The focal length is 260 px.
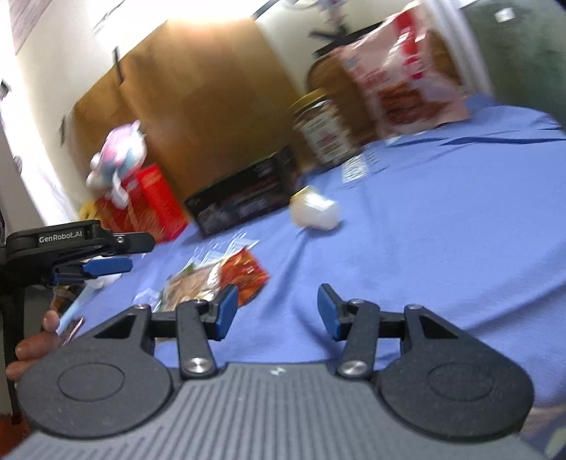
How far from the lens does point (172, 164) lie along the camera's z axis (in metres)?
0.673

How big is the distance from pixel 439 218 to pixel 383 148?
25.1cm

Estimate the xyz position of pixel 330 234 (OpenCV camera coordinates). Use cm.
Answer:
(5.7, 0.7, 27.1)

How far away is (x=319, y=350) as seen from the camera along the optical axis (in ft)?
0.515

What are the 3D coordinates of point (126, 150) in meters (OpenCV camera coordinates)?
(-0.369, -0.190, 0.561)

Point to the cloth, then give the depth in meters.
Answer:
(442, 230), 0.187 meters

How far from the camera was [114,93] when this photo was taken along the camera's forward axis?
1.954 feet

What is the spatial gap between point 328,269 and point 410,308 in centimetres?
14.3

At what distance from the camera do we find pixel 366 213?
0.886 feet

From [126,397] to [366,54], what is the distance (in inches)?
22.01

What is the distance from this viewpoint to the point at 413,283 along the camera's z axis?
0.161 metres

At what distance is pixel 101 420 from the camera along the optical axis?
32mm

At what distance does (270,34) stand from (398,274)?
58.7 cm

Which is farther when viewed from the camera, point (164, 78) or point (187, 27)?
point (164, 78)

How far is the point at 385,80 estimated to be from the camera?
1.323 ft

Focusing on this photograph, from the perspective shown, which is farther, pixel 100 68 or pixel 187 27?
pixel 100 68

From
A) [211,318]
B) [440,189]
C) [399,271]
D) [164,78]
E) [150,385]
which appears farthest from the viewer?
[164,78]

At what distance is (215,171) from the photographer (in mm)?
664
